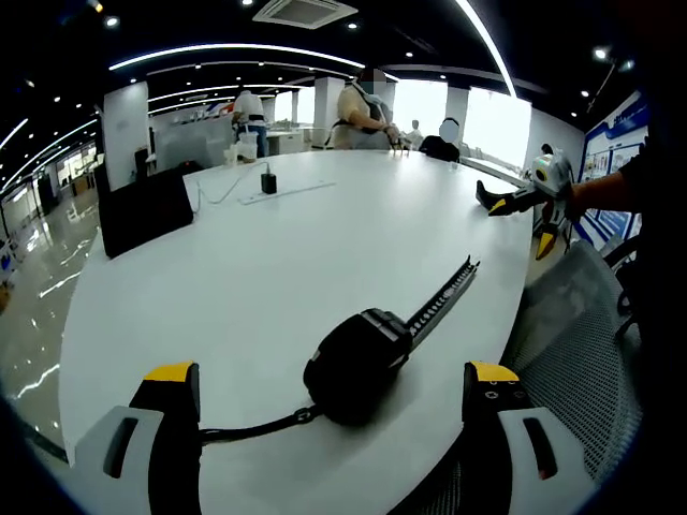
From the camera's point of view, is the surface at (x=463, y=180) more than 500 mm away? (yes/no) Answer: yes
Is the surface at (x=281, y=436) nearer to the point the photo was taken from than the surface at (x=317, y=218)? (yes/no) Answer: yes
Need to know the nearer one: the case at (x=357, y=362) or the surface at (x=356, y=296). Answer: Closer: the case at (x=357, y=362)
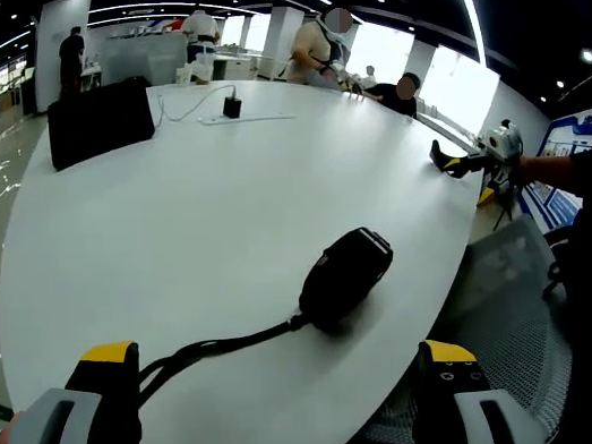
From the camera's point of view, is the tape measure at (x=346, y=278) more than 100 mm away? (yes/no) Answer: yes
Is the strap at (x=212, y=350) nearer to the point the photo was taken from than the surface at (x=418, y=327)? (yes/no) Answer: yes
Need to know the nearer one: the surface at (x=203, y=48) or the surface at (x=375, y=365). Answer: Closer: the surface at (x=375, y=365)
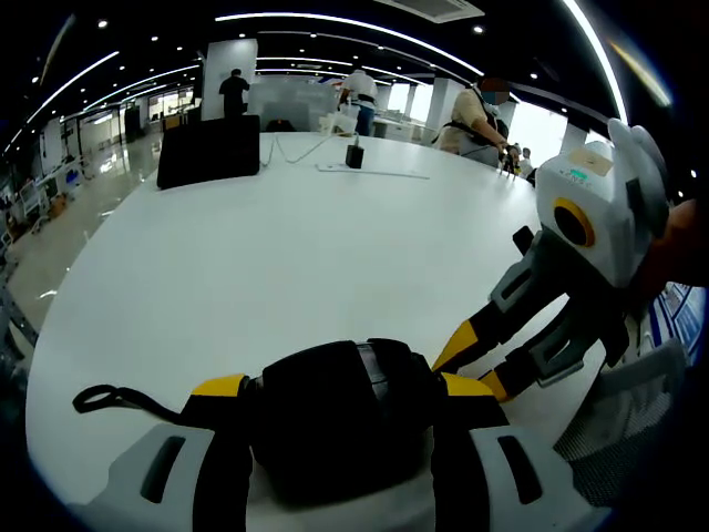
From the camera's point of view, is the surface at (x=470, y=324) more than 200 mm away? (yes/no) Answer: no
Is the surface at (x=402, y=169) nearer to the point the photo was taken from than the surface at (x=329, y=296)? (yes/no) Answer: no
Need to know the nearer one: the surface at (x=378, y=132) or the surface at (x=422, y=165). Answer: Closer: the surface at (x=422, y=165)
